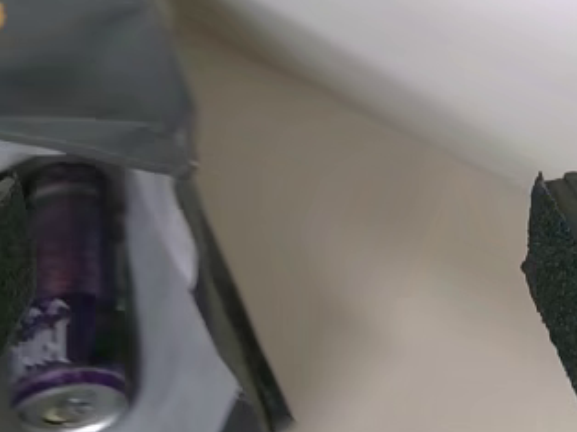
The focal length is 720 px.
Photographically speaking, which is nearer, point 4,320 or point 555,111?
point 4,320

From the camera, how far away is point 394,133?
48.8cm

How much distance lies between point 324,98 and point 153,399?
0.780 feet

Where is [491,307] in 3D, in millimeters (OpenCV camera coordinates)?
(115, 52, 410)

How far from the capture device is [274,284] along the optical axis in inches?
17.38

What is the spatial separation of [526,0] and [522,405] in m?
0.206

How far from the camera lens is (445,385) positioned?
0.391 m

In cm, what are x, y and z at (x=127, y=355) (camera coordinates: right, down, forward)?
(-8.6, 7.4, 40.2)

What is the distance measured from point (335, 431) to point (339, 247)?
111 millimetres

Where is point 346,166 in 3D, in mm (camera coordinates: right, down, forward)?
(39, -34, 480)

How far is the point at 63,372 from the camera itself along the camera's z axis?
36.3cm

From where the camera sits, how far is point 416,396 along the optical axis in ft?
1.282

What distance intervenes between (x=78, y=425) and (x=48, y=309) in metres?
0.061

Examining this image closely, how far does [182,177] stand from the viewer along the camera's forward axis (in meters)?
0.225

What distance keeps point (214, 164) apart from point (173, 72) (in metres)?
0.227

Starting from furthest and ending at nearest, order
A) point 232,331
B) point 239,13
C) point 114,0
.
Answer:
point 239,13 > point 114,0 > point 232,331

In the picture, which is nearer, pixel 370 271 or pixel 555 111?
pixel 555 111

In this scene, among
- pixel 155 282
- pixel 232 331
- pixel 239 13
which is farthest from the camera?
pixel 239 13

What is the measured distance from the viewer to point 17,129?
0.224 meters

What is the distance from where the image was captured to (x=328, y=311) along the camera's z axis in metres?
0.426

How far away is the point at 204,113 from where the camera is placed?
527 millimetres

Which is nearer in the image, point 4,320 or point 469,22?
point 4,320

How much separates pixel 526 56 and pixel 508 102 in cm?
4.0
